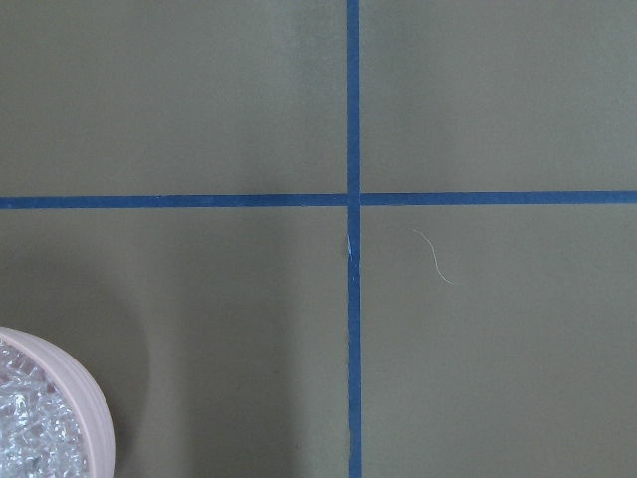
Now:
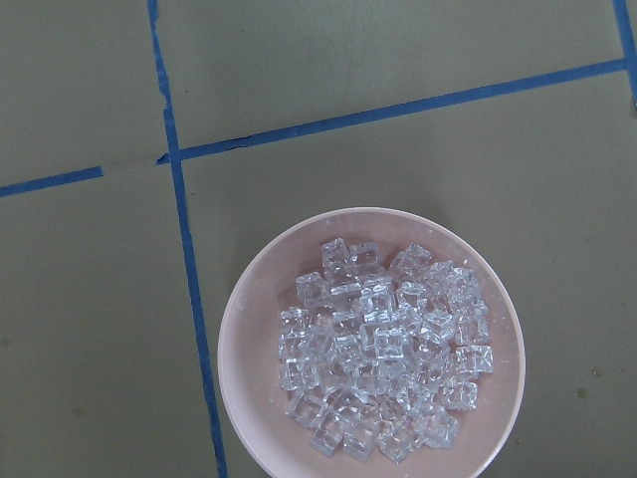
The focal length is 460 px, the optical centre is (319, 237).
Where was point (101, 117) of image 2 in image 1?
out of view
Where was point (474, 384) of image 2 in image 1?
out of view
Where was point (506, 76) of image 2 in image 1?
[231, 188]
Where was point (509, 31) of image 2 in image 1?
[243, 142]
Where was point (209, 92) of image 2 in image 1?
out of view
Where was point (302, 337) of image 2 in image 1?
out of view
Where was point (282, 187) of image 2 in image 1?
out of view
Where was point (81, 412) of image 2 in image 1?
out of view
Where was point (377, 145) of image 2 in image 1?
[89, 235]
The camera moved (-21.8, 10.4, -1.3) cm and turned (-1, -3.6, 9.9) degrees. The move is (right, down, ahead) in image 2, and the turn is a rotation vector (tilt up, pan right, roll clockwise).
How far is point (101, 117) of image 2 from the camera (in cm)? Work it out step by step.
Match in image 1: out of view, so can't triangulate
Depth by eye ≈ 44.0 cm
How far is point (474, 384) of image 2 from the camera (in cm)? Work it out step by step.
Match in image 1: out of view, so can't triangulate
Depth by eye ≈ 34.2 cm
